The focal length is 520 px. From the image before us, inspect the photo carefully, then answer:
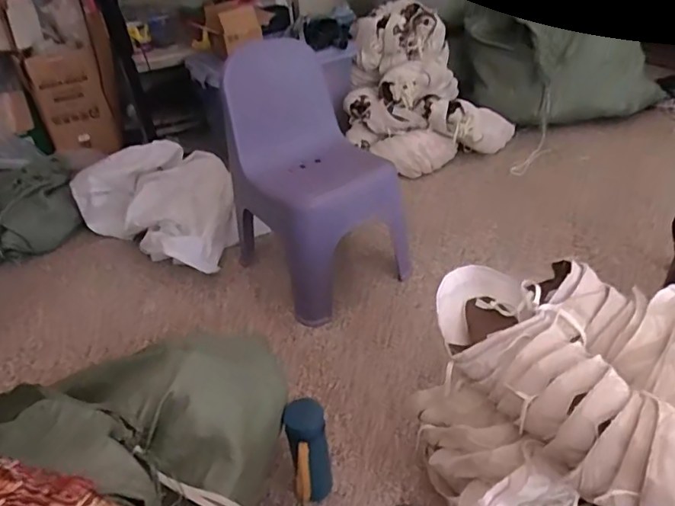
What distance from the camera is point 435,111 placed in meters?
1.758

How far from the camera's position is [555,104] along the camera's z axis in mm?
1846

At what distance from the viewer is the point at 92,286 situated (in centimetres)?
132.4

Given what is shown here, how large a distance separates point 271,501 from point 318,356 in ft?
1.090

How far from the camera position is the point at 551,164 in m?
1.764

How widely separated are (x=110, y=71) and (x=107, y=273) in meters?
0.674

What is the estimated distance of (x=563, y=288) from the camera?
0.799 m

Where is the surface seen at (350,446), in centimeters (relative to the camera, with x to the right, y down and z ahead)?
(2.5, 36.7, 98.5)

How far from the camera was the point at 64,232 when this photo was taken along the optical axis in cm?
144.6

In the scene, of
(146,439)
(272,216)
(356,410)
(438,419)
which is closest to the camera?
(146,439)

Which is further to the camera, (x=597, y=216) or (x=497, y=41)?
(x=497, y=41)

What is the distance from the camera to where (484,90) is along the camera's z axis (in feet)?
6.363

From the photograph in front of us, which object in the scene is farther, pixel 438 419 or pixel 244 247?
pixel 244 247

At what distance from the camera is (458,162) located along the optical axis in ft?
5.956

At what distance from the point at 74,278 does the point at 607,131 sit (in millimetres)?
1874

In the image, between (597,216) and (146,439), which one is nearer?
(146,439)

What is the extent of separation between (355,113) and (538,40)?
0.660 metres

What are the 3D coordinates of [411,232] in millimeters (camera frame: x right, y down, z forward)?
(211, -58, 1489)

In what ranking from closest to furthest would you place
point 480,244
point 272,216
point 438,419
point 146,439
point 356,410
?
point 146,439
point 438,419
point 356,410
point 272,216
point 480,244

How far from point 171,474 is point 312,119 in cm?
84.8

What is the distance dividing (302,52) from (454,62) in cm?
101.5

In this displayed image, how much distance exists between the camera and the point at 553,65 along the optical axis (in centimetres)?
178.5

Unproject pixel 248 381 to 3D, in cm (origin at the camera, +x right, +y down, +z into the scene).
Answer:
(-12.9, 18.7, 75.4)
